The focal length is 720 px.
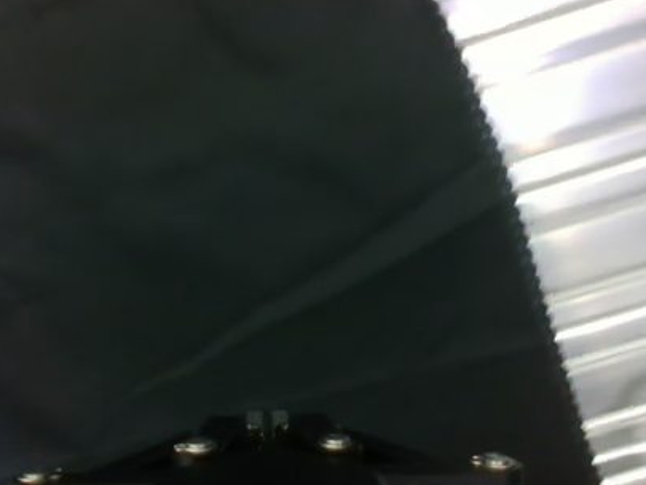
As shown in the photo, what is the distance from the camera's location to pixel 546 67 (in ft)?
1.153

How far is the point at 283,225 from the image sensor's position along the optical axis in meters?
0.363

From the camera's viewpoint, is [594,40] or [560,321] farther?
[560,321]

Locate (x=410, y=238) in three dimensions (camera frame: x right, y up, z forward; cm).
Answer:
(4.4, 0.2, 36.8)

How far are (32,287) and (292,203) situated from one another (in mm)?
141

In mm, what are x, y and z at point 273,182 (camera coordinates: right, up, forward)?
(-25, 30, 356)

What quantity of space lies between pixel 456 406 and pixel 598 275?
0.101 m

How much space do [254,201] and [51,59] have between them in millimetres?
118

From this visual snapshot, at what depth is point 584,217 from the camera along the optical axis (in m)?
0.373

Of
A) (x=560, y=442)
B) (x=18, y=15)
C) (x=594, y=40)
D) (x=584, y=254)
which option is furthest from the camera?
(x=560, y=442)

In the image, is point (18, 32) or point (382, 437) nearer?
point (18, 32)

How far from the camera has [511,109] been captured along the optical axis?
1.167ft

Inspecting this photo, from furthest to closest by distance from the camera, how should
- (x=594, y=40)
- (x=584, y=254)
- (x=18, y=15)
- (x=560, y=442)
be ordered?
1. (x=560, y=442)
2. (x=584, y=254)
3. (x=594, y=40)
4. (x=18, y=15)

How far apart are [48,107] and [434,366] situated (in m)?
0.237

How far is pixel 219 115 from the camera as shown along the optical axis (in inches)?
13.61

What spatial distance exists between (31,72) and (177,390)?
17.8 cm

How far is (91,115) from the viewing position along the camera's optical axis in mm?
342

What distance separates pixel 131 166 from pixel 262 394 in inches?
5.50

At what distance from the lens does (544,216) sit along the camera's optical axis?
1.219 ft

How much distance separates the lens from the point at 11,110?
339 mm

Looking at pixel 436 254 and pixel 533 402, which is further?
pixel 533 402

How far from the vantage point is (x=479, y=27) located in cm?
34.4

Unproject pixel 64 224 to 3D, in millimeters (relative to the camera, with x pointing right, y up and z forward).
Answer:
(-130, 9, 355)
